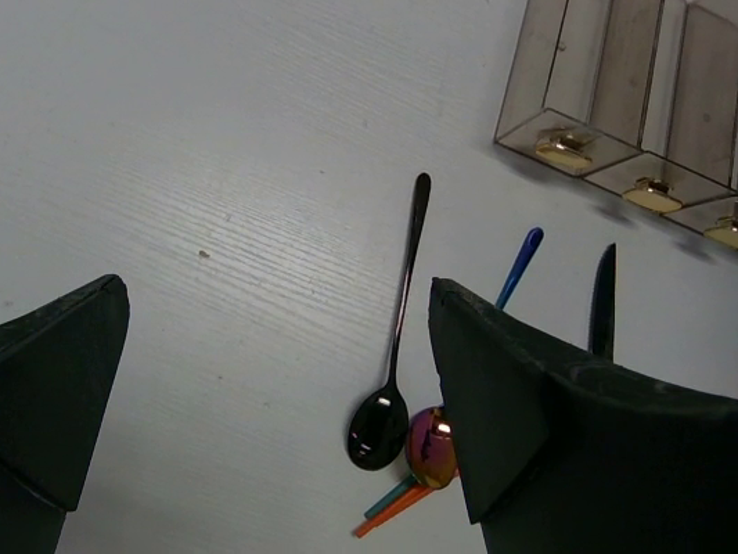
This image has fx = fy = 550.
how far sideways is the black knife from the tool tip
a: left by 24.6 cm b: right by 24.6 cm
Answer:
b
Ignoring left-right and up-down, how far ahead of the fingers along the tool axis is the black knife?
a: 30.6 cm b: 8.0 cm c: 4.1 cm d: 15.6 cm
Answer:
d
